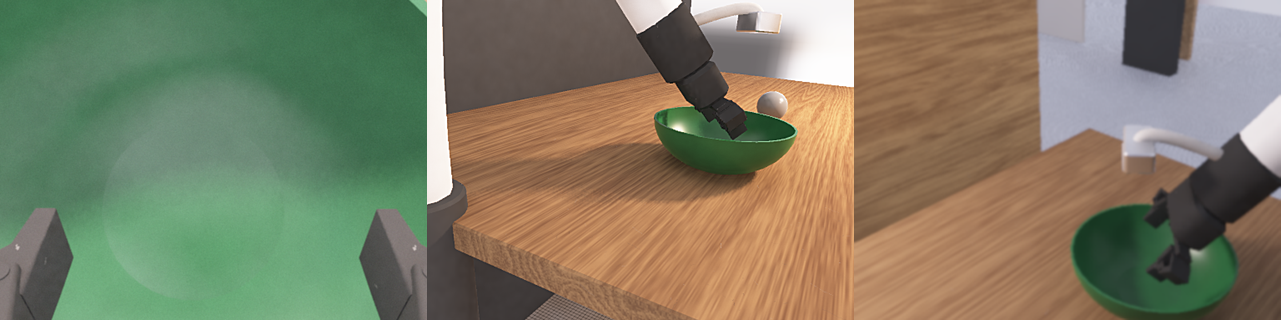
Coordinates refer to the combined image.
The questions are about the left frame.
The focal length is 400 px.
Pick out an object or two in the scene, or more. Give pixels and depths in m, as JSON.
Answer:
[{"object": "bowl", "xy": [214, 148], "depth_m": 0.173}]

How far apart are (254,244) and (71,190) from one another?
0.265 feet

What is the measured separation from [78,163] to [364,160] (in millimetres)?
116

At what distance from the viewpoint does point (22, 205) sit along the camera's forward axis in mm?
161

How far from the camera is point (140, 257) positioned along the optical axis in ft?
0.569

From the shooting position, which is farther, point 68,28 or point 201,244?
point 201,244

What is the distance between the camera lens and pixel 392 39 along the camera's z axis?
0.131 meters

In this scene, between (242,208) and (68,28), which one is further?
(242,208)

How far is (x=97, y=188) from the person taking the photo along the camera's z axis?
0.172m

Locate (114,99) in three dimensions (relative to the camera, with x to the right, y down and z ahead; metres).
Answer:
(-0.041, -0.025, 0.168)

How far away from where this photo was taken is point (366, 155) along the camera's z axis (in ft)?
0.518

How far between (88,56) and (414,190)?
0.131 m

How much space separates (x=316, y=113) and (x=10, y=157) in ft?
0.396

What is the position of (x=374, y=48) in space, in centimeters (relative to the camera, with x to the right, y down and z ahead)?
(5.5, -3.8, 13.8)

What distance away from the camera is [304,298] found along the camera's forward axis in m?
0.169

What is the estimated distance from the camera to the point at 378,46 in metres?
0.136

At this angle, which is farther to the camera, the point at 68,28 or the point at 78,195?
the point at 78,195

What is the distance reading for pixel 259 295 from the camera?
173mm
